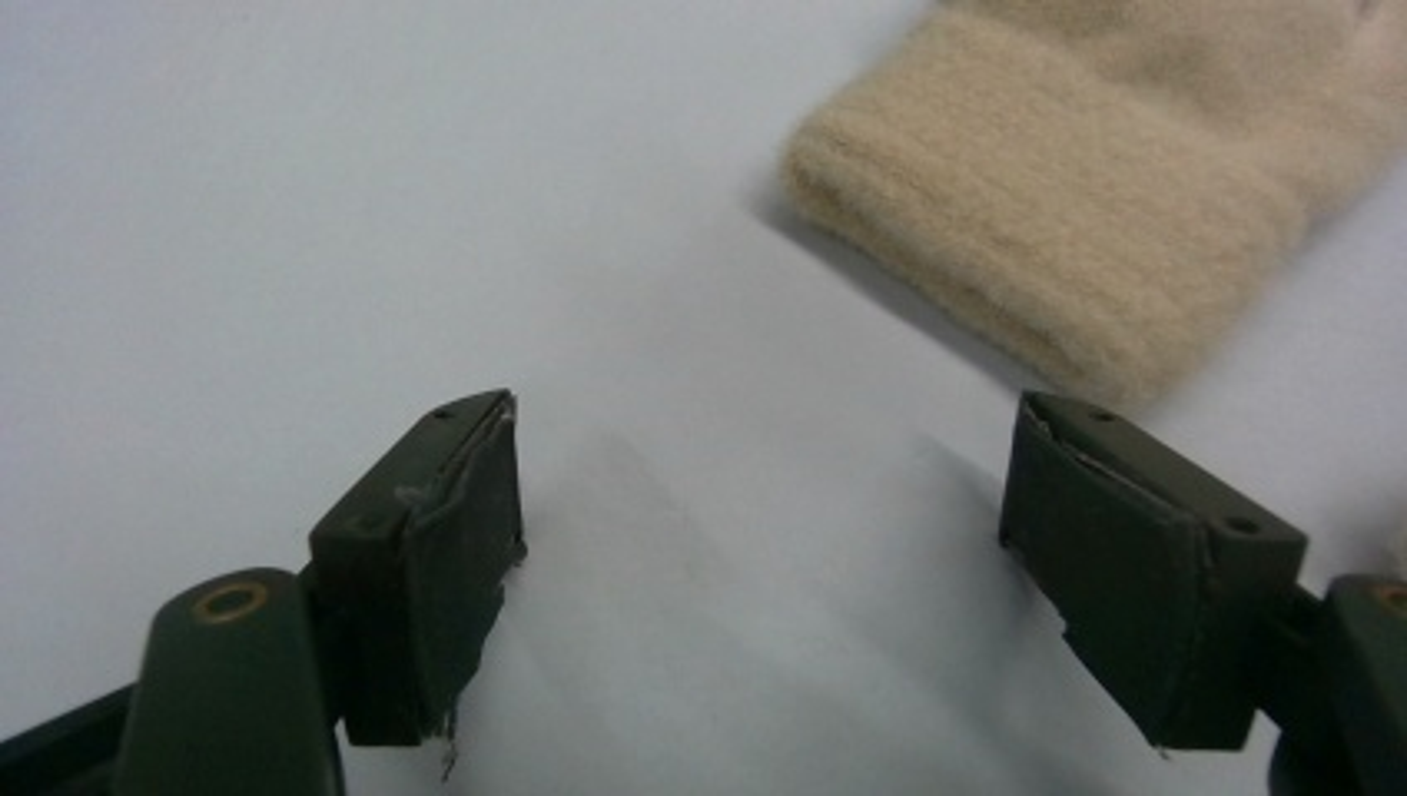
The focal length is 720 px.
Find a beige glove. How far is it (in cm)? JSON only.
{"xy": [1066, 250], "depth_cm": 11.2}
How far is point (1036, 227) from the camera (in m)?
0.11
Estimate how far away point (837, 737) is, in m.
0.10
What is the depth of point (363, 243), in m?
0.14
